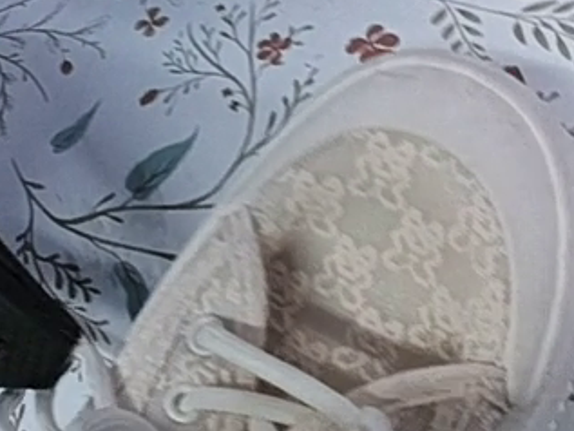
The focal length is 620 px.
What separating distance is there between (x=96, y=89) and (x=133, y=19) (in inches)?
1.33

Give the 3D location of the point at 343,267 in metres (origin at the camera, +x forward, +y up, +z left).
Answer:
(0.141, -0.012, -0.013)

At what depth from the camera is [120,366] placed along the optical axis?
134 millimetres

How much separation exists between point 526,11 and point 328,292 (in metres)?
0.116

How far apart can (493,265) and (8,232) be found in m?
0.183

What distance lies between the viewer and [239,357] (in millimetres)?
120

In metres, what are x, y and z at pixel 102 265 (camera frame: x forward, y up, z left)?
(0.205, -0.017, 0.063)

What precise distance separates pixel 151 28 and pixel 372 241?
0.145 metres

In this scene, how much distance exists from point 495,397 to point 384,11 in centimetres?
13.8

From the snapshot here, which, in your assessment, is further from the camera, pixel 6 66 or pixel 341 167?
pixel 6 66

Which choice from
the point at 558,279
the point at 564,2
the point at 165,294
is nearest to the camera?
the point at 558,279

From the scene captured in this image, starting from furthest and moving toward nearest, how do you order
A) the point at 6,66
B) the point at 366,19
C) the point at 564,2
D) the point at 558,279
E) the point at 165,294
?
1. the point at 6,66
2. the point at 366,19
3. the point at 564,2
4. the point at 165,294
5. the point at 558,279

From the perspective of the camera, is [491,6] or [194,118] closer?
[491,6]

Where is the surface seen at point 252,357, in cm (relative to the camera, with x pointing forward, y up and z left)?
(11.9, -2.8, 0.7)

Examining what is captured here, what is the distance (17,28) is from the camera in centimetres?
26.4

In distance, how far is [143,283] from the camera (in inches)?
7.77

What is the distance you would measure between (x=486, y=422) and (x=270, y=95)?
13.1cm

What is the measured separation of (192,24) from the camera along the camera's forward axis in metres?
0.227

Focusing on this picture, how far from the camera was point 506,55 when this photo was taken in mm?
182

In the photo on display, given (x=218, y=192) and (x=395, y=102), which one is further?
(x=218, y=192)

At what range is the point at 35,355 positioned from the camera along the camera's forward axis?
136 mm

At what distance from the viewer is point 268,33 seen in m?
0.214

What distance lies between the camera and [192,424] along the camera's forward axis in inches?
4.84
